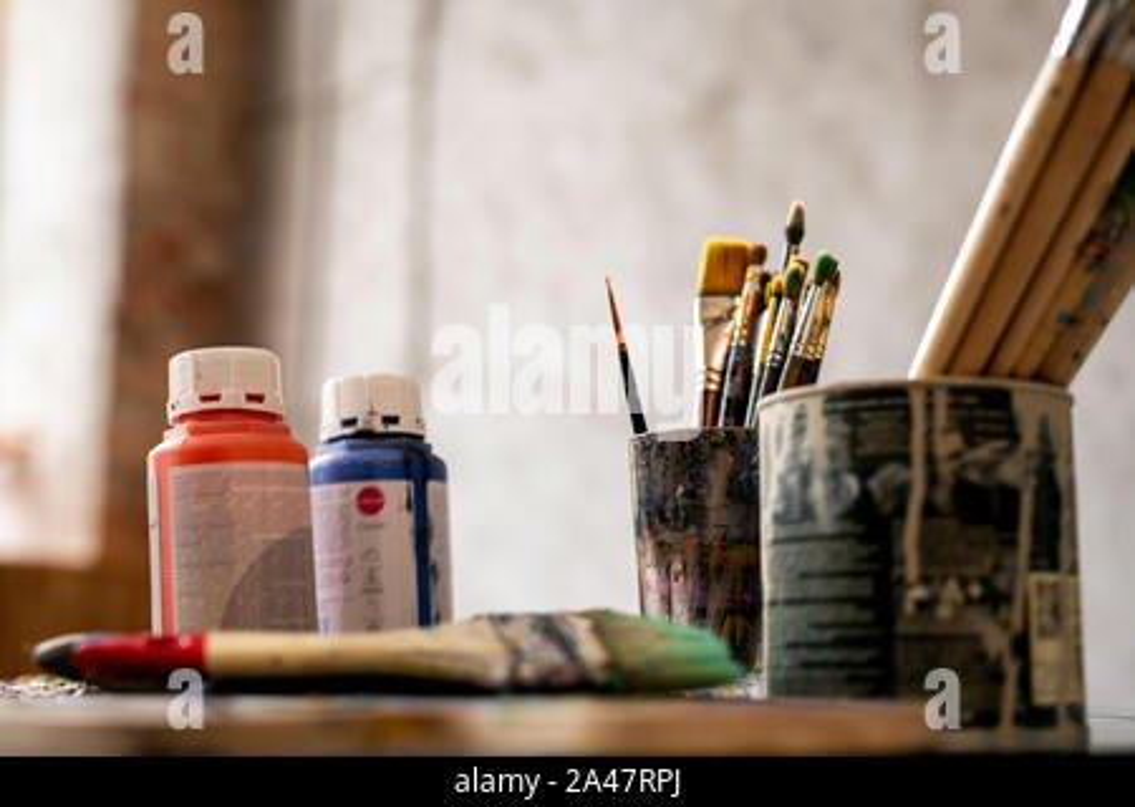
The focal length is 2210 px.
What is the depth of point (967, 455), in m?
0.77
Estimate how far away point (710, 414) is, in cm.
98.7
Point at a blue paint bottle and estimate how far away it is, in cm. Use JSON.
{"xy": [379, 510], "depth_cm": 94.0}
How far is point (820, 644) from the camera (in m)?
0.78
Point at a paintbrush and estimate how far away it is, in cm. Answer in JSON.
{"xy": [412, 656], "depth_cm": 74.4}
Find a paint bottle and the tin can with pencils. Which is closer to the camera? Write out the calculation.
Paint bottle: pixel (230, 500), depth ≈ 92.6 cm
Tin can with pencils: pixel (924, 548), depth ≈ 76.8 cm
Comparison: 76.8 < 92.6
Closer: tin can with pencils
